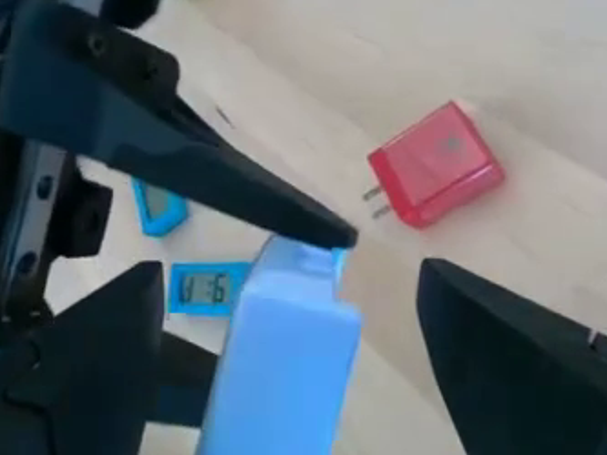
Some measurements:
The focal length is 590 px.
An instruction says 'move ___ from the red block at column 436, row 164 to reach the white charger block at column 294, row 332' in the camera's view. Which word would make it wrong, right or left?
right
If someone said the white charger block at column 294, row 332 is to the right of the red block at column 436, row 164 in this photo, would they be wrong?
yes
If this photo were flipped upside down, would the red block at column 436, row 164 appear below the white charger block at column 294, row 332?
yes
